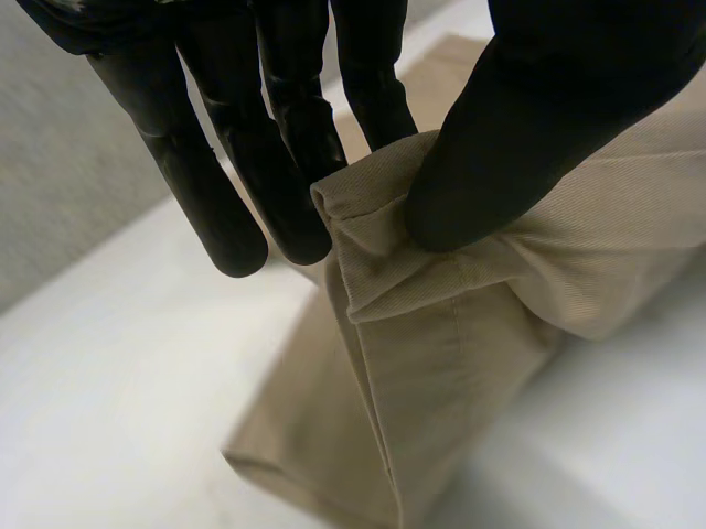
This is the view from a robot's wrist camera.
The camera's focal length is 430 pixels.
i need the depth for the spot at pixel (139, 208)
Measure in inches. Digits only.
27.5
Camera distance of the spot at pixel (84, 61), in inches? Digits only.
23.6
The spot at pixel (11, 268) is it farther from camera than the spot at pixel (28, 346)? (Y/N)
Y.
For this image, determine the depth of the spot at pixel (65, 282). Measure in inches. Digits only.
24.7
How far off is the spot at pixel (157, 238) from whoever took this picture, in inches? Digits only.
23.9
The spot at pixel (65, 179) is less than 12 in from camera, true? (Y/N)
N.
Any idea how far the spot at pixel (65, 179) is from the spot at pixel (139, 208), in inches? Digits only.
4.2
